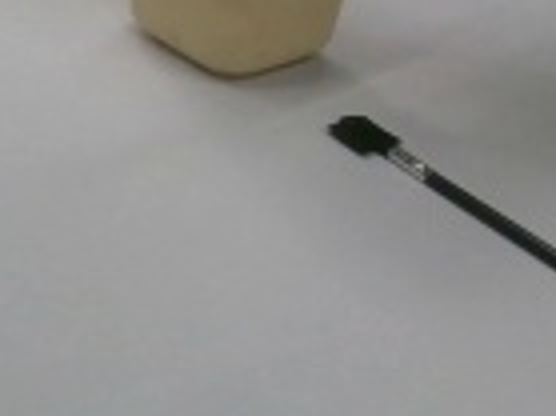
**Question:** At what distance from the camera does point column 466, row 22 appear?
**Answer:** approximately 53 centimeters

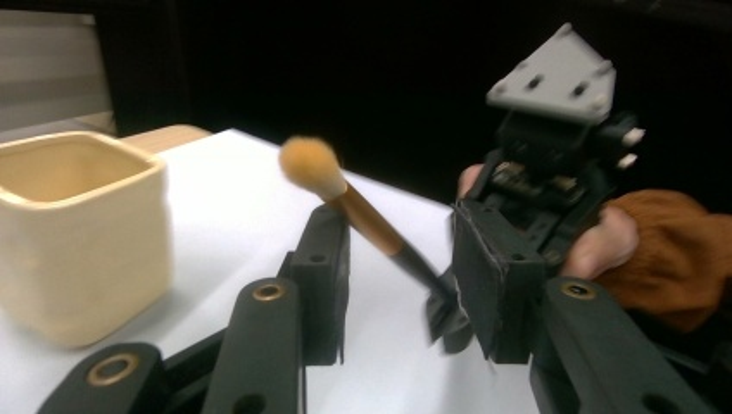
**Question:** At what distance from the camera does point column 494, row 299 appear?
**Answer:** approximately 8 centimeters

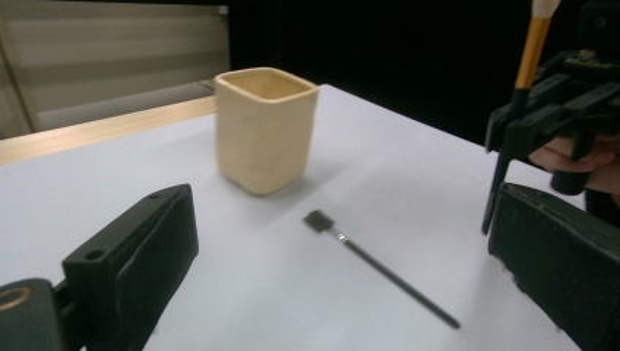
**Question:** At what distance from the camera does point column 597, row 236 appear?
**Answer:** approximately 6 centimeters

